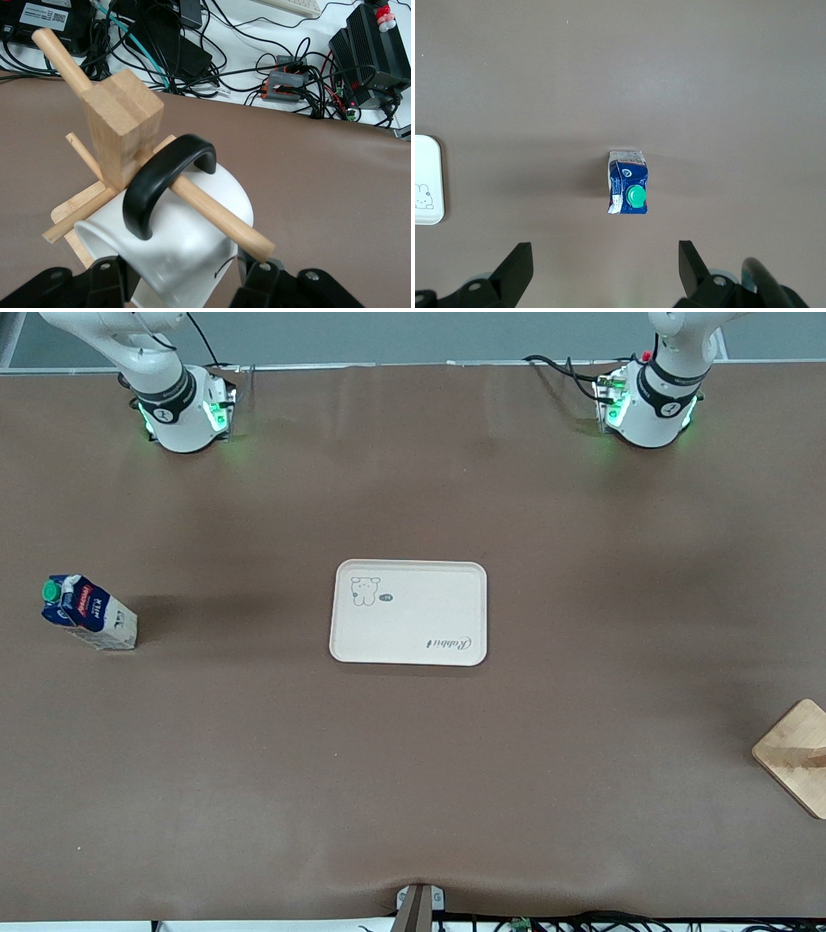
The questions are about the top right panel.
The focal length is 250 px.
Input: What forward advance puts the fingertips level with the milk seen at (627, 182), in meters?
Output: approximately 0.242 meters
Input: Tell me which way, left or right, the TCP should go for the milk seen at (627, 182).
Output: right
